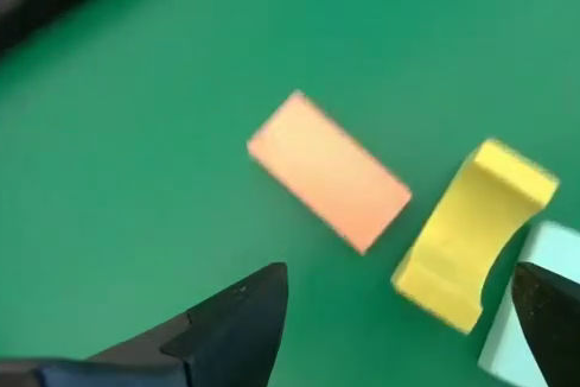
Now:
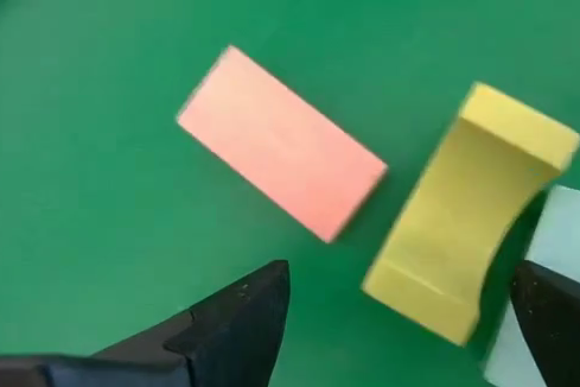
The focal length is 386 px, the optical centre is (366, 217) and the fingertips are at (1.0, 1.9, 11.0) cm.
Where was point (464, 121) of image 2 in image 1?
[474, 164]
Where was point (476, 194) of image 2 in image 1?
[484, 219]
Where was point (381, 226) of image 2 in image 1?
[403, 243]
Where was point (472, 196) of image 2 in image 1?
[481, 221]
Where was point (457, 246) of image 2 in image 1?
[467, 258]
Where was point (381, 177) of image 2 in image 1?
[407, 203]
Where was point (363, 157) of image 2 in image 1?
[394, 186]
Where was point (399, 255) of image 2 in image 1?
[422, 260]
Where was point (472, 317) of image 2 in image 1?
[476, 311]
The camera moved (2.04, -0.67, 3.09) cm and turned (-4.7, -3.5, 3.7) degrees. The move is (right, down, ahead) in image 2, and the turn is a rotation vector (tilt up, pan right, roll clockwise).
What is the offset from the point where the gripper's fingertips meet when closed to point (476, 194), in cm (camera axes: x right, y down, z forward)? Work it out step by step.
Match in image 1: (484, 219)
Lens distortion: small
Without the rotation = (484, 219) rotated by (4.7, 3.5, -3.7) degrees = (510, 178)
Parallax in x = 510 - 476 = 34 px
Pixels from centre = 510 - 366 = 144 px
Depth = (focal length * move right - pixels from centre * move ahead) / parallax = (386 * 2.04 - 144 * 3.09) / 34 = (787.44 - 444.96) / 34 = 342.48 / 34 = 10.1 cm
Right of the camera = (x - centre x) * depth / focal length = (476 - 366) * 10.1 / 386 = 2.9 cm
Down from the camera = (y - centre y) * depth / focal length = (194 - 217) * 10.1 / 386 = -0.6 cm
Offset = (right, down, depth) - fingertips = (2.9, -0.6, 10.1) - (1.0, 1.9, 11.0) = (1.9, -2.5, -0.9) cm
Is that point where the fingertips would close? no
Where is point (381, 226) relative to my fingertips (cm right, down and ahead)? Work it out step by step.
Match in image 1: (403, 243)
Lens distortion: small
Without the rotation = (403, 243) rotated by (4.7, 3.5, -3.7) degrees = (427, 208)
Parallax in x = 427 - 381 = 46 px
Pixels from centre = 427 - 366 = 61 px
Depth = (focal length * move right - pixels from centre * move ahead) / parallax = (386 * 2.04 - 61 * 3.09) / 46 = (787.44 - 188.49) / 46 = 598.95 / 46 = 13.0 cm
Right of the camera = (x - centre x) * depth / focal length = (381 - 366) * 13.0 / 386 = 0.5 cm
Down from the camera = (y - centre y) * depth / focal length = (226 - 217) * 13.0 / 386 = 0.3 cm
Offset = (right, down, depth) - fingertips = (0.5, 0.3, 13.0) - (1.0, 1.9, 11.0) = (-0.5, -1.6, 2.0) cm
Is that point where the fingertips would close? no
